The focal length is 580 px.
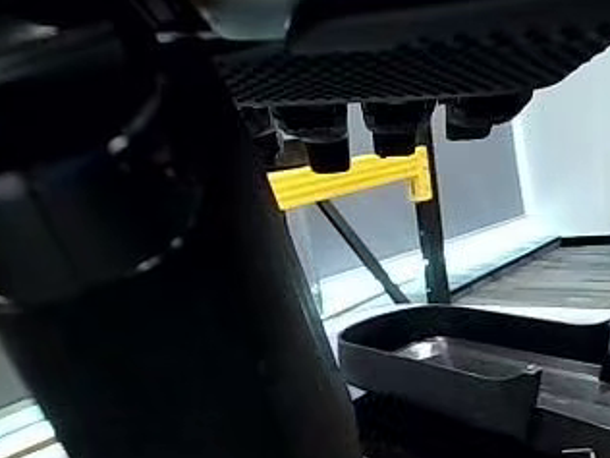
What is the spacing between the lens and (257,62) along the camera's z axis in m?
0.066

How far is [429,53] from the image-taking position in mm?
63

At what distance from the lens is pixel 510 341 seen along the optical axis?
39.3 cm

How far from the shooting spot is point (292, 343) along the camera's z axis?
5.8 centimetres

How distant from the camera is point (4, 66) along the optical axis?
2.02 inches

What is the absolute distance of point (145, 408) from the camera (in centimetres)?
5.3

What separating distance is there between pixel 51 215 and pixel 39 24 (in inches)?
0.61

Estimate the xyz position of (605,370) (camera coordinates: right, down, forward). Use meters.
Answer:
(0.175, 0.081, 0.319)

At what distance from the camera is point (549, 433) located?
0.910ft

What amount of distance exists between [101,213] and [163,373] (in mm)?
15

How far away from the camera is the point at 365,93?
77mm

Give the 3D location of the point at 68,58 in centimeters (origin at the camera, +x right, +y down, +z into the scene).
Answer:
(-1.9, -1.3, 5.1)

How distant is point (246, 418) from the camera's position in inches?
2.18

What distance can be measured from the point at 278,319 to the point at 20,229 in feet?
0.077

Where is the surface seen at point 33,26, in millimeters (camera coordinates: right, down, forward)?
(-22, -16, 51)
